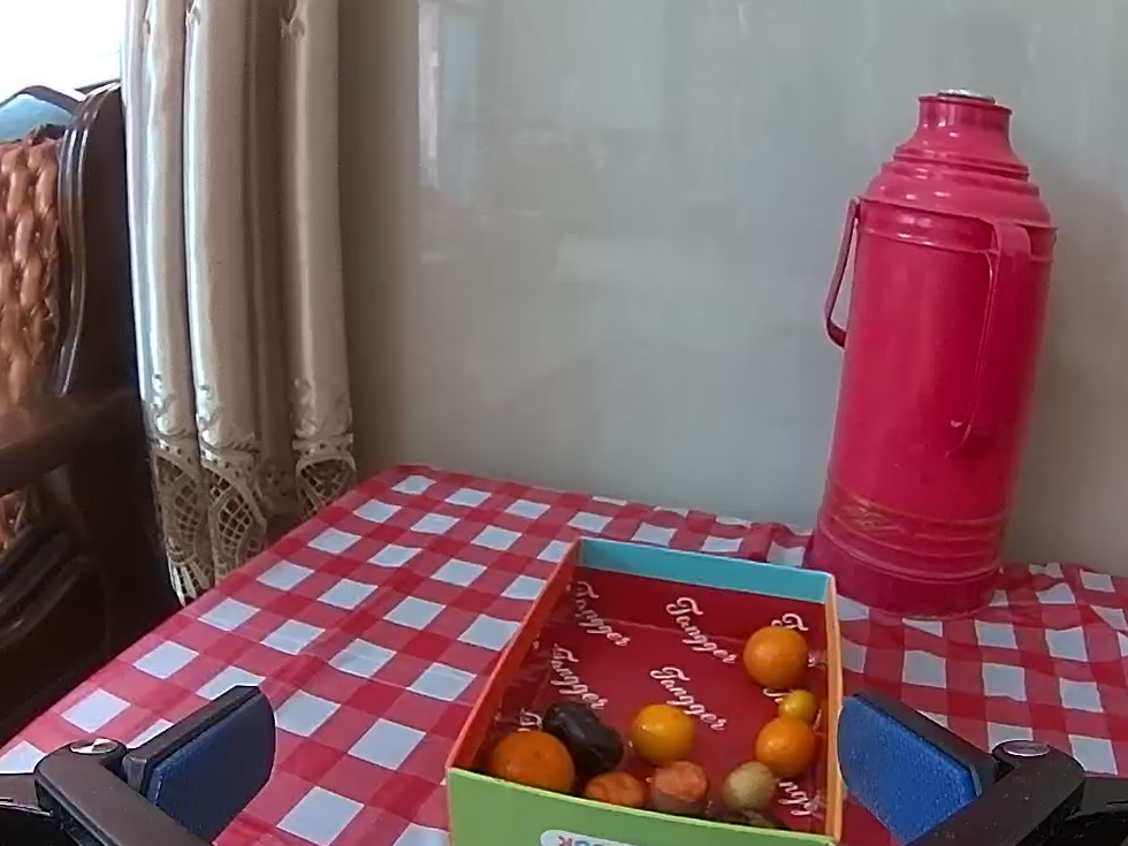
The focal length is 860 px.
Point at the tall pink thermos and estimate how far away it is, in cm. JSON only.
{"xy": [935, 361], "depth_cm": 51.0}
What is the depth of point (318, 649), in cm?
51.2
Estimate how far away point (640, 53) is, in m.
0.655
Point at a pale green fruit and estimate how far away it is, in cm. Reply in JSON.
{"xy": [751, 782], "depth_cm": 38.4}
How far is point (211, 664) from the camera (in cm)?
49.2
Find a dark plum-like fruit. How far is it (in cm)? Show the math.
Location: (584, 736)
Opposite edges: (559, 703), (610, 771)
Span in pixels = sqrt((610 - 559)^2 + (771 - 703)^2) = 85 px
Actual span ≈ 4.1 cm
Depth = focal length * actual span / span in pixels = 860 * 4.1 / 85 = 41.5 cm
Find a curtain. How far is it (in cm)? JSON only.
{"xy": [227, 154], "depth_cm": 66.4}
